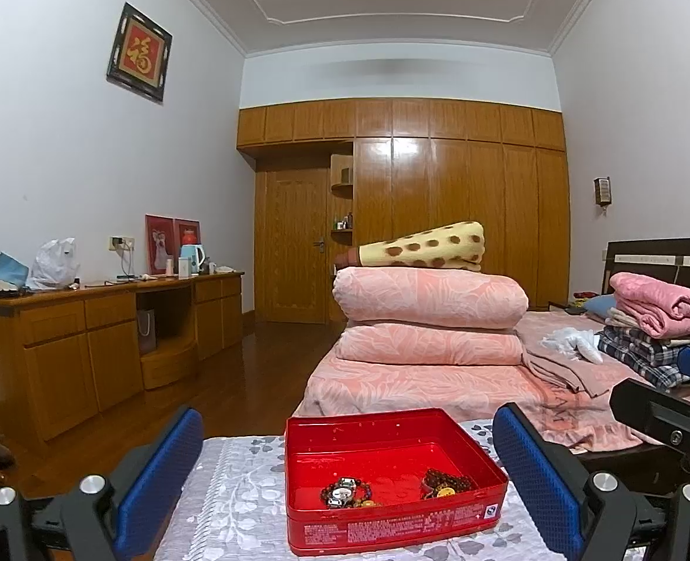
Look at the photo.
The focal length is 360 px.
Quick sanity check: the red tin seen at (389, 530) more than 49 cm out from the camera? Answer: no
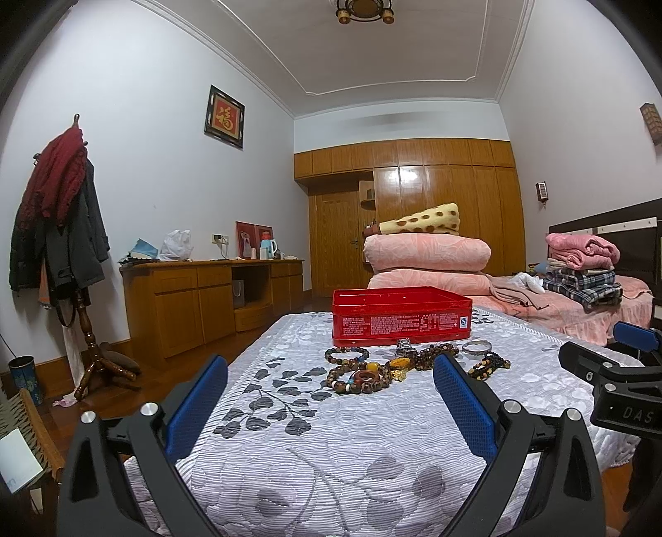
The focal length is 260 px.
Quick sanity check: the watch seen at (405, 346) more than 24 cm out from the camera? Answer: yes
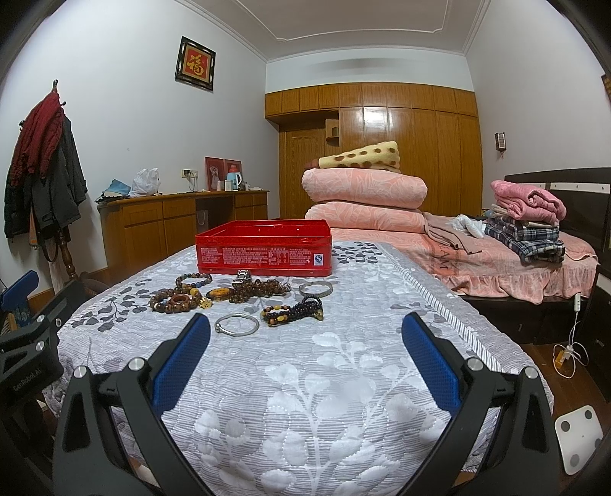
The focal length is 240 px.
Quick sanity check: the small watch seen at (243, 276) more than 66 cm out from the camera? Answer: no
